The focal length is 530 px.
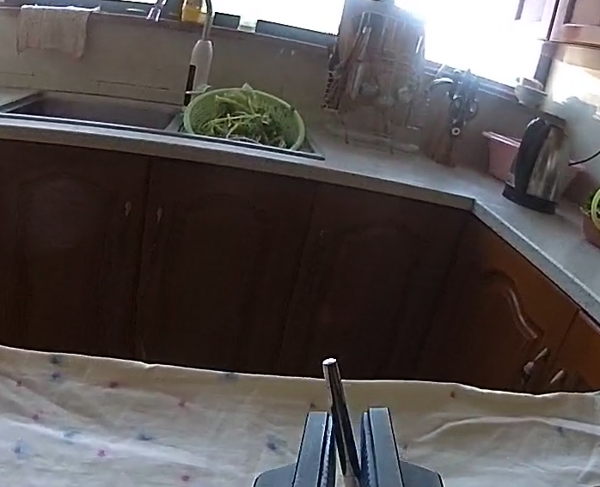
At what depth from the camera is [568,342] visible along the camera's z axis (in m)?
0.765

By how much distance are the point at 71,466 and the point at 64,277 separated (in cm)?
88.3

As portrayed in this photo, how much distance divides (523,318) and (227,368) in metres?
0.702

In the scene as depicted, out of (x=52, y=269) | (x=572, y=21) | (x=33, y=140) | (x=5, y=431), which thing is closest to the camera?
(x=5, y=431)

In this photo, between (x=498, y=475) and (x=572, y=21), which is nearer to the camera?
(x=498, y=475)

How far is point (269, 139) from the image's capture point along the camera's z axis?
1.277m

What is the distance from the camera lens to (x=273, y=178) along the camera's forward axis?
3.598 ft

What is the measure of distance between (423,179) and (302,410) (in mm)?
913

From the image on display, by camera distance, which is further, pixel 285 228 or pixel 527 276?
pixel 285 228

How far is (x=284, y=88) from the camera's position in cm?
153.3

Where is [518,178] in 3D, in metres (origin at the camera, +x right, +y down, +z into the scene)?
(0.530, -0.167, 1.216)

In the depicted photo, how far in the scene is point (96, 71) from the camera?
1.444 metres

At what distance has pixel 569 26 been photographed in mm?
1259

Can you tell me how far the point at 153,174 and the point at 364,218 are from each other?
45.8 centimetres

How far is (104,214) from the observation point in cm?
107.3

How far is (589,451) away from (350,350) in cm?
85.9

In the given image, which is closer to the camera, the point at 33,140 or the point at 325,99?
the point at 33,140

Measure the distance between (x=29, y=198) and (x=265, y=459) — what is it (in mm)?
911

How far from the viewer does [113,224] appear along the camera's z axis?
1.084m

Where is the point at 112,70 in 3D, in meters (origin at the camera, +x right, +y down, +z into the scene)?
(-0.559, -0.519, 1.450)

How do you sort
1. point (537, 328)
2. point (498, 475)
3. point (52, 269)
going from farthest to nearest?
point (52, 269) → point (537, 328) → point (498, 475)

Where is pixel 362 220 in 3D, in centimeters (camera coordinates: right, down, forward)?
(13.5, -5.1, 115.2)

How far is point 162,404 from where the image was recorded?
1.262 ft
